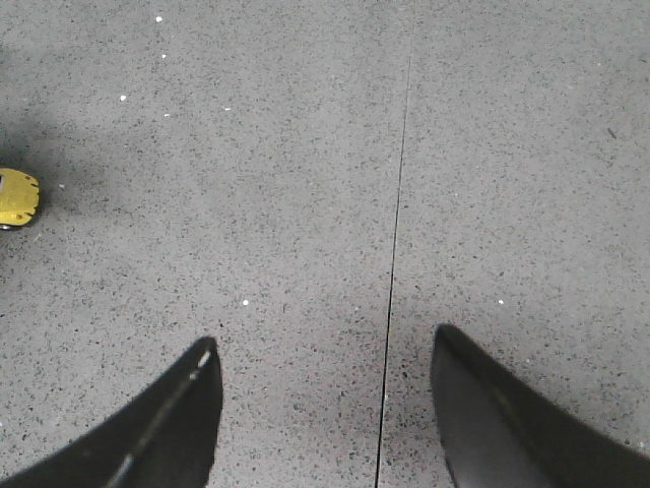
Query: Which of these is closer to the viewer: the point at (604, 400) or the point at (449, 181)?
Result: The point at (604, 400), it seems.
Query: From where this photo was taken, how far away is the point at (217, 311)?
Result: Estimated at 36.6 cm.
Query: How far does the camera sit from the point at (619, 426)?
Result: It's about 32.4 cm away.
